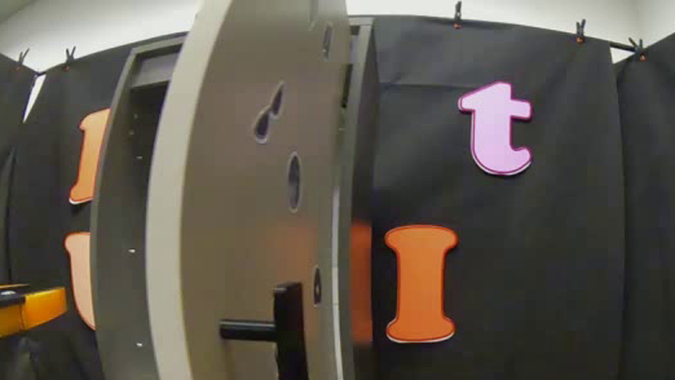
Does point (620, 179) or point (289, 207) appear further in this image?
point (620, 179)

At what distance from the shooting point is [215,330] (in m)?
0.106

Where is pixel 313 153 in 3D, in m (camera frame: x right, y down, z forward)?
(-0.017, -0.029, 0.284)

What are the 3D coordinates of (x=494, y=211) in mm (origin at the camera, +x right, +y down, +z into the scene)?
(348, 50, 872)

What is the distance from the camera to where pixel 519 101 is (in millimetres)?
938

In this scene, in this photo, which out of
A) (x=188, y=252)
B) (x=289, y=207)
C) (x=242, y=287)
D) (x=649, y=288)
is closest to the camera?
(x=188, y=252)

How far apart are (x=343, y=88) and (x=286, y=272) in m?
0.258

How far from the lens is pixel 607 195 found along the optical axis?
0.851 meters

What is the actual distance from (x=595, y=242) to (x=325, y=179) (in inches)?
31.10

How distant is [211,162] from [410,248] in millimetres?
787

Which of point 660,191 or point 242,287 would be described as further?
point 660,191

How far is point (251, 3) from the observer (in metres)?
0.121

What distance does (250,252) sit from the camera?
0.482 ft

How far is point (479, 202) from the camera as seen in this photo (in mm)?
881

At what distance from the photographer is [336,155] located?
40.3cm

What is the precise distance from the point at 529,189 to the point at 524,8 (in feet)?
2.205

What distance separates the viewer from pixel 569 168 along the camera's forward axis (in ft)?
2.888

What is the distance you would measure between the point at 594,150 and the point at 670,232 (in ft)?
1.017

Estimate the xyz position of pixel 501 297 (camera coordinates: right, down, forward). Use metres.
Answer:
(0.354, 0.268, 0.824)

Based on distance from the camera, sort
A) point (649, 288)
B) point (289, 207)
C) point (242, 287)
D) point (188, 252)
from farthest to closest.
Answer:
1. point (649, 288)
2. point (289, 207)
3. point (242, 287)
4. point (188, 252)

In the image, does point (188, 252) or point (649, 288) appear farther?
point (649, 288)

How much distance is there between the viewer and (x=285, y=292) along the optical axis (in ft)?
0.362
